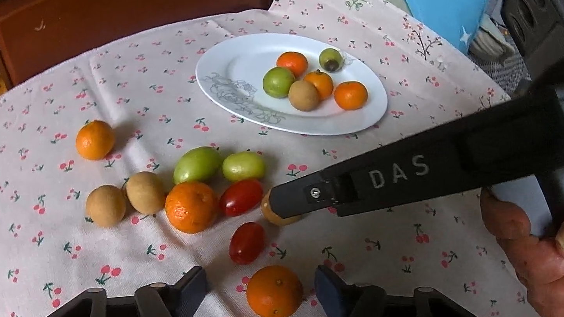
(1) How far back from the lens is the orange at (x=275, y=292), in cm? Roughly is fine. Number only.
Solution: 14
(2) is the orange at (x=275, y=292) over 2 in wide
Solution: Nope.
